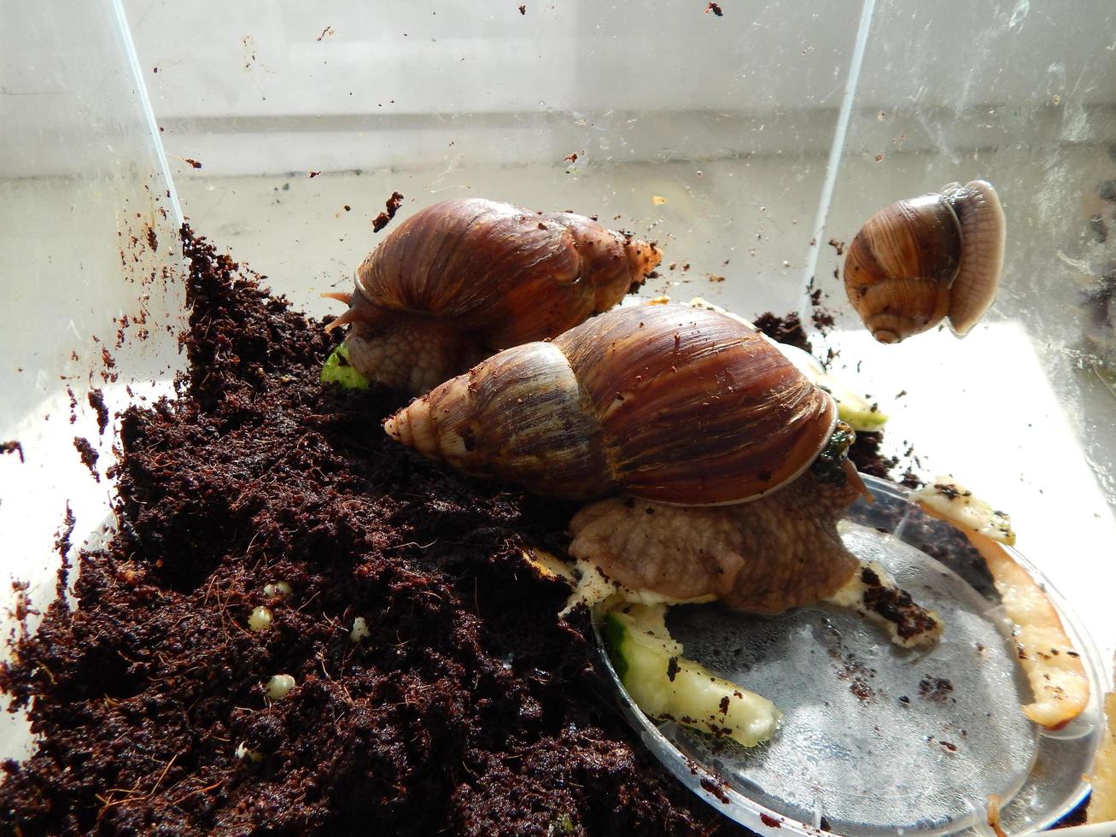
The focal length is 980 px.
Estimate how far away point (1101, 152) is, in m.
0.247
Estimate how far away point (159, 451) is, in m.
0.217
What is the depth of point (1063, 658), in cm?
20.7
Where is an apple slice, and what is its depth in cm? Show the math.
Pixel: (1037, 640)
Edge pixels: (985, 535), (1072, 719)
Size in the image = sqrt((1072 - 985)^2 + (719 - 535)^2) = 204 px
True size: about 4.3 cm
Distance = focal length * true size / size in the image = 980 * 4.3 / 204 = 20.7 cm
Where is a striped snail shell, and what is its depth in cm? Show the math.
Pixel: (632, 412)
Edge pixels: (384, 425), (832, 408)
Size in the image = sqrt((832 - 384)^2 + (425 - 408)^2) = 448 px
True size: about 9.0 cm
Distance = focal length * true size / size in the image = 980 * 9.0 / 448 = 19.7 cm
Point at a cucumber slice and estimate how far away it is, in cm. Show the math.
Pixel: (680, 681)
Edge pixels: (605, 625), (766, 739)
Size in the image = sqrt((766 - 605)^2 + (739 - 625)^2) = 197 px
True size: about 3.8 cm
Distance = focal length * true size / size in the image = 980 * 3.8 / 197 = 18.9 cm
